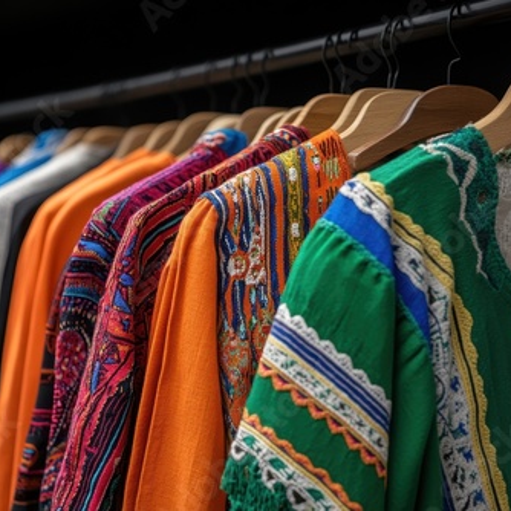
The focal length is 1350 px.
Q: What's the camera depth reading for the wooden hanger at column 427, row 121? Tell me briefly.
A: Looks like 146 centimetres.
